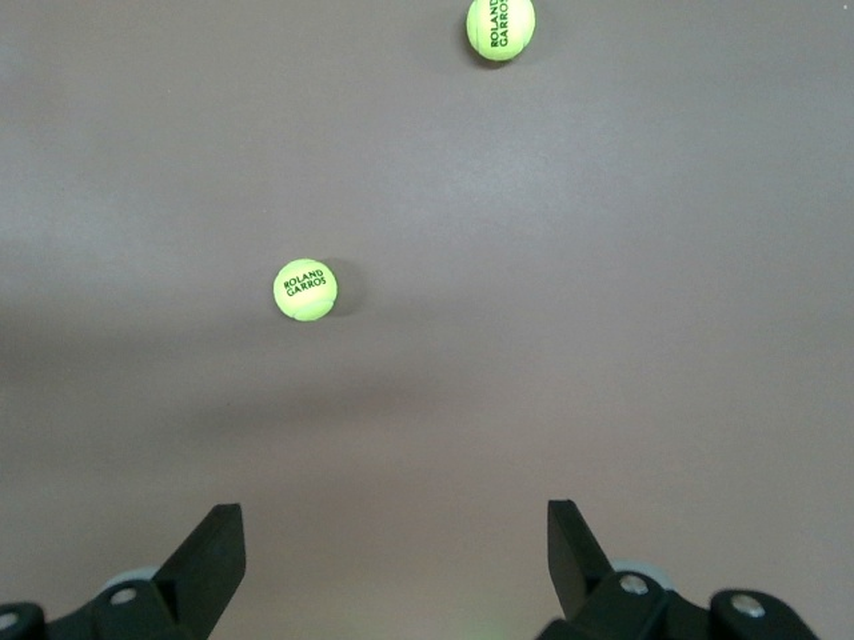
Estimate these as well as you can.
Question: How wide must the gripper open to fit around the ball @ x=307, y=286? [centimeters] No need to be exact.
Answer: 7 cm

